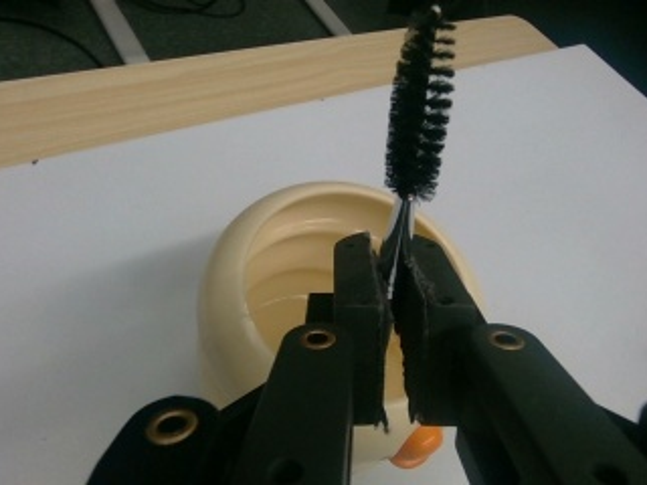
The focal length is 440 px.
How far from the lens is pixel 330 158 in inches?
12.35

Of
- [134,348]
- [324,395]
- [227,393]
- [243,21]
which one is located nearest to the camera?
[324,395]

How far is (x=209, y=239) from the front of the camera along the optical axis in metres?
0.257

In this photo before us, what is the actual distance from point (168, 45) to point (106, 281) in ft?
4.315

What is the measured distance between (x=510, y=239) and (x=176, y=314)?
23.1 centimetres

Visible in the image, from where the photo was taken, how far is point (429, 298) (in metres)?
0.082

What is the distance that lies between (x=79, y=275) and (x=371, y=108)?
0.793 feet

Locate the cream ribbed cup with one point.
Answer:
(265, 259)

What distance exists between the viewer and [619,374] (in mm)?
272

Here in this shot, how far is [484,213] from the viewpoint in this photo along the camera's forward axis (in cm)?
32.1

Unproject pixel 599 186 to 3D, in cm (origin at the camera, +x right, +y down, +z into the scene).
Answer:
(24.3, -4.9, 37.3)

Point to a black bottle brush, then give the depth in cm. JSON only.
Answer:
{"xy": [417, 108], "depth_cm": 8.7}

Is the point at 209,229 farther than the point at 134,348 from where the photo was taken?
Yes

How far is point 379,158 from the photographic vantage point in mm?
326

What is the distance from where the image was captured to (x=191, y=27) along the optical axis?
1.407 metres

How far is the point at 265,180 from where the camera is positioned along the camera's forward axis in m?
0.289

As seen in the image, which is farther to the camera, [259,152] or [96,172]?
[259,152]

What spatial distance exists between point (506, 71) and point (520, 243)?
0.722ft

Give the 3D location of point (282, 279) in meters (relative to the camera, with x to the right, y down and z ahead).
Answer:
(-0.020, 0.018, 0.216)
